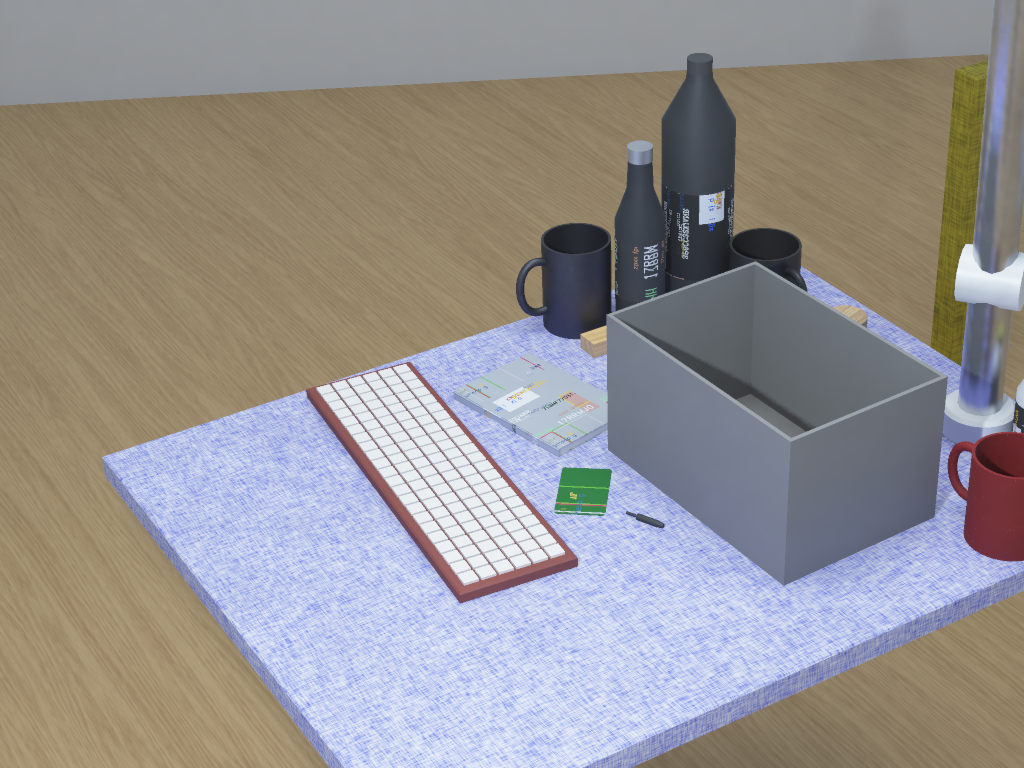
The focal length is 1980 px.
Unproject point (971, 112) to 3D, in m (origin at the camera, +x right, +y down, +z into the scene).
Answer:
(0.795, -0.469, 3.431)

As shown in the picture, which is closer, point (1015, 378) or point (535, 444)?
point (535, 444)

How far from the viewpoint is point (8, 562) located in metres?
3.51

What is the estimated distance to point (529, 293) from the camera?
428.4cm

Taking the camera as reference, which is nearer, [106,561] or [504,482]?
[504,482]

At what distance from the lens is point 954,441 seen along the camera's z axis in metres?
2.16

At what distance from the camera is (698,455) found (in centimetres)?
201.7

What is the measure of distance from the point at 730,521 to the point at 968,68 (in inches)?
66.17

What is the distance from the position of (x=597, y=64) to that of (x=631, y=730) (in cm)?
368.8

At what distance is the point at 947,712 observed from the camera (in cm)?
309.2

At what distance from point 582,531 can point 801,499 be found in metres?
0.25

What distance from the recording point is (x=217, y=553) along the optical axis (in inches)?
80.10

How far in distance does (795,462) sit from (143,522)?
2.327 ft

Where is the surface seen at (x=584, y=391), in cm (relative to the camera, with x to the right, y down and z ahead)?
(8.3, 0.9, 225.9)

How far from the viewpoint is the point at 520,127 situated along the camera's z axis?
16.481 ft

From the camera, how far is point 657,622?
1915 mm

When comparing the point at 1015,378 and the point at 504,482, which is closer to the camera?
the point at 504,482
